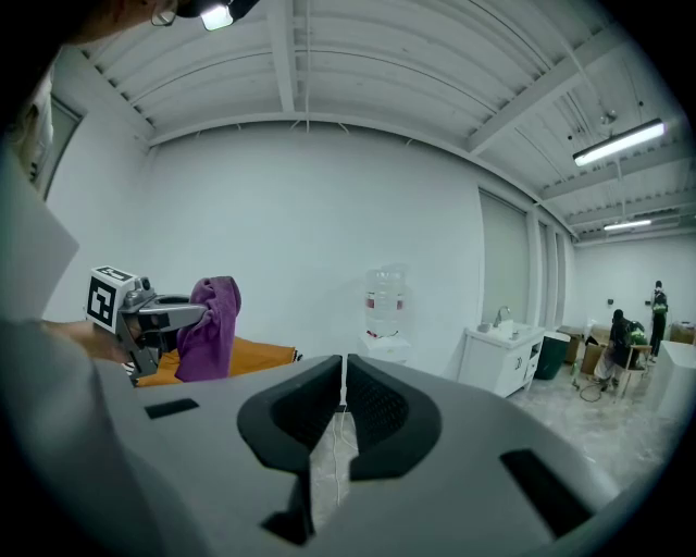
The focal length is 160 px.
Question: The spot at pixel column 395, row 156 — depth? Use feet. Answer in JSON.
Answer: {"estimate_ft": 4.9}

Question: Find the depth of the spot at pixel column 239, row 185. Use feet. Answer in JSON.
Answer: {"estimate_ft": 4.2}

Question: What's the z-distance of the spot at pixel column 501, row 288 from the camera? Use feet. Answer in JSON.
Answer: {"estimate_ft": 6.0}

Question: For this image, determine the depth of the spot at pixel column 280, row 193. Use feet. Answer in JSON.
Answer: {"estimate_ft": 4.3}

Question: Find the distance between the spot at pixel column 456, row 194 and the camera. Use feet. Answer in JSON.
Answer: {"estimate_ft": 5.3}

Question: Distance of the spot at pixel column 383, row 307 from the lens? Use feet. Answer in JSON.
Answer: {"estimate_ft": 3.6}

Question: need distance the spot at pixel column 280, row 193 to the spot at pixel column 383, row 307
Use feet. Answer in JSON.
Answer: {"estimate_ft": 4.3}

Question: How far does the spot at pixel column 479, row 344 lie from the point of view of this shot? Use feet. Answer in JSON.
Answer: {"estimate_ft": 4.4}

